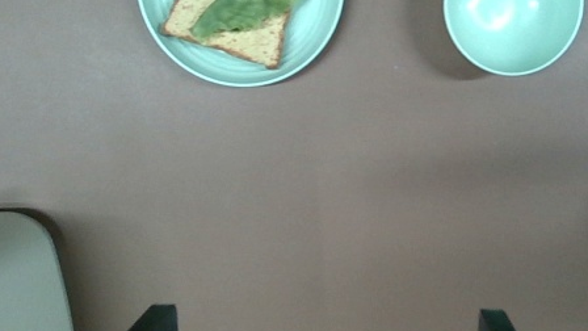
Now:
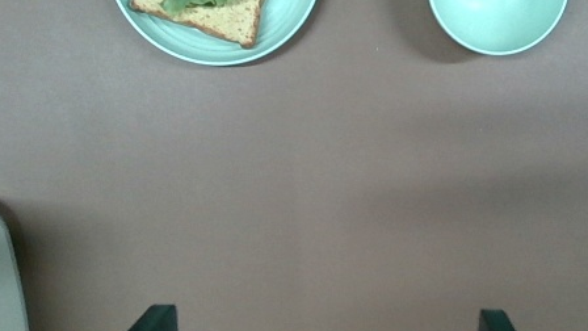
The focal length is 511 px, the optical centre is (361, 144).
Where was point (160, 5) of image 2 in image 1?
[190, 31]
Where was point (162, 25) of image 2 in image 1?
[191, 48]
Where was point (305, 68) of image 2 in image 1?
[327, 87]
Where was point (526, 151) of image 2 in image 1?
[539, 163]
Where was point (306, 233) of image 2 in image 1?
[329, 242]
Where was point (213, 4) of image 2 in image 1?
[239, 29]
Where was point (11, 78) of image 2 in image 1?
[51, 99]
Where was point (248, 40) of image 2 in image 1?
[273, 62]
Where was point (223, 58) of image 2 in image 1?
[249, 79]
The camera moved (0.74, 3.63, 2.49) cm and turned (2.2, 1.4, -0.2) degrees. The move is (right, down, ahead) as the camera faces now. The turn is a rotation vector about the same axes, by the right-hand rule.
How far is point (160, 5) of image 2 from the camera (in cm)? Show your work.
Match in image 1: (190, 31)
Lens distortion: small
Corrected for the turn = (190, 31) rotated by (-2.2, -1.4, 0.2) degrees = (178, 50)
Shift in y = 50 - 5 = 45 px
Pixels from centre = 50 - 144 = -94 px
Depth = (focal length * move down - pixels from centre * move ahead) / shift = (511 * 3.63 - (-94) * 2.49) / 45 = (1854.93 - (-234.06)) / 45 = 2088.99 / 45 = 46.4 cm
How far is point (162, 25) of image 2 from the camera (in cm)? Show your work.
Match in image 1: (191, 48)
Lens distortion: small
Corrected for the turn = (191, 48) rotated by (-2.2, -1.4, 0.2) degrees = (178, 67)
Shift in y = 67 - 25 = 42 px
Pixels from centre = 67 - 144 = -77 px
Depth = (focal length * move down - pixels from centre * move ahead) / shift = (511 * 3.63 - (-77) * 2.49) / 42 = (1854.93 - (-191.73)) / 42 = 2046.66 / 42 = 48.7 cm
